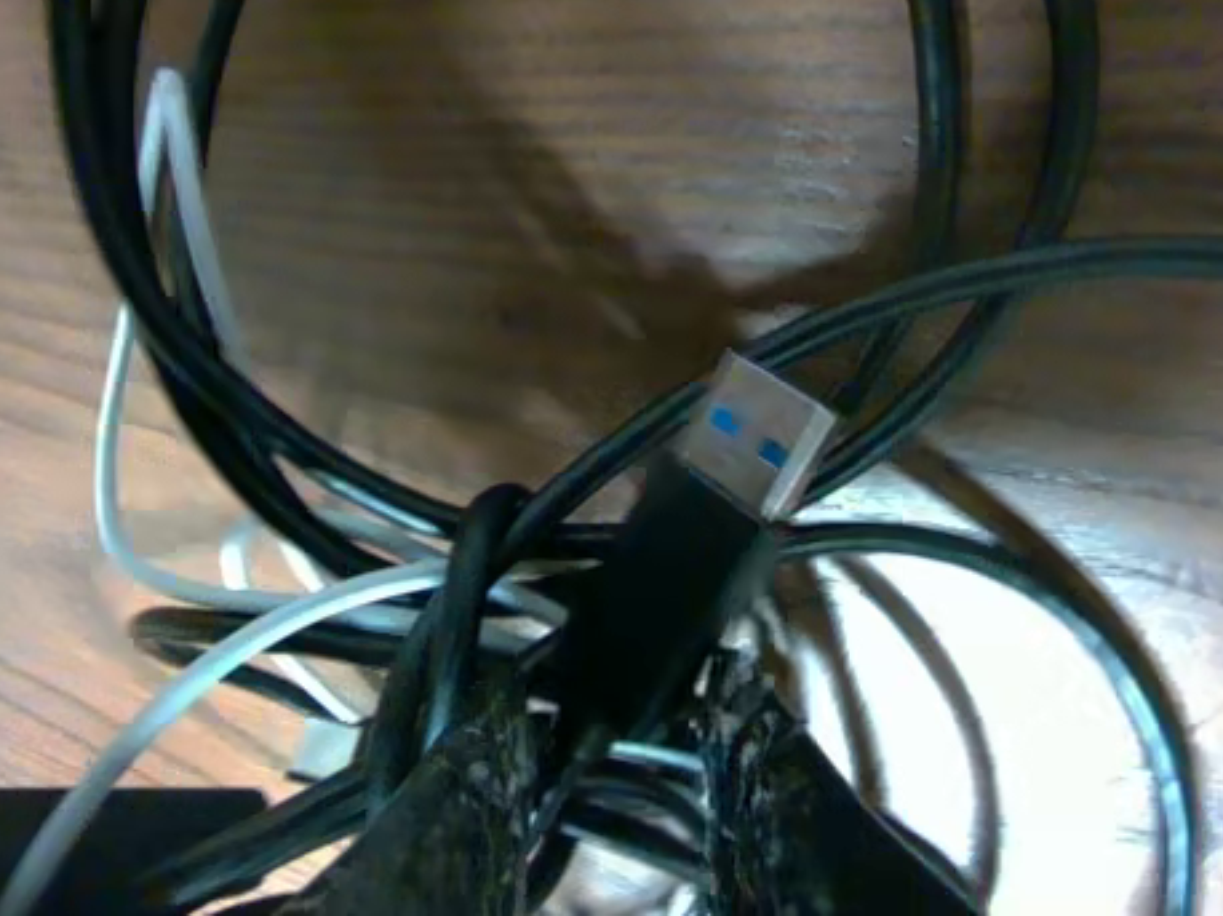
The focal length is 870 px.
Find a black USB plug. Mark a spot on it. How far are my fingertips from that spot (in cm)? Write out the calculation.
Where the fingertips would meet: at (593, 750), depth ~ 9.5 cm
Black USB plug: at (690, 564), depth ~ 9.8 cm
Ahead = object depth - fingertip depth = 9.8 - 9.5 = 0.3 cm
Right of the fingertips ~ 1.1 cm
Down from the fingertips ~ -2.0 cm
Straight-line distance = sqrt(ahead**2 + right**2 + down**2) = sqrt(0.3**2 + 1.1**2 + (-2.0)**2) = 2.3 cm
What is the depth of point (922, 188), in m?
0.103
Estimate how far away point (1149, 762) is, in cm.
11.1
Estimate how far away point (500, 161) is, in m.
0.127
